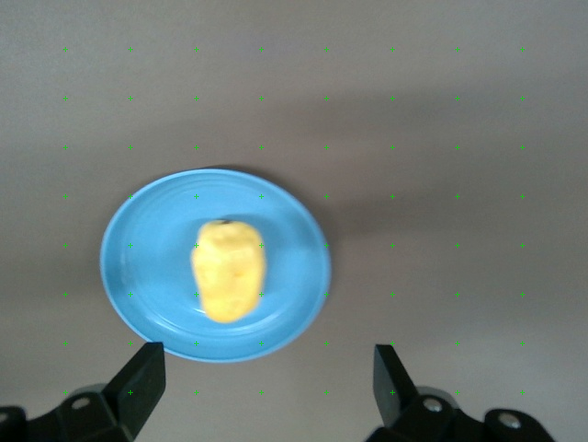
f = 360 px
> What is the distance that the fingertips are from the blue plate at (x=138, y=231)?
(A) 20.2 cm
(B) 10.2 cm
(A) 20.2 cm
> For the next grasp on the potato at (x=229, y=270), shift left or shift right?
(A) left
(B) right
(A) left
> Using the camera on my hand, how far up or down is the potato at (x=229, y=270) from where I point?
up 0.8 cm
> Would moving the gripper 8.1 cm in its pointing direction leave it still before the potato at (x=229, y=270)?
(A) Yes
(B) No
(A) Yes
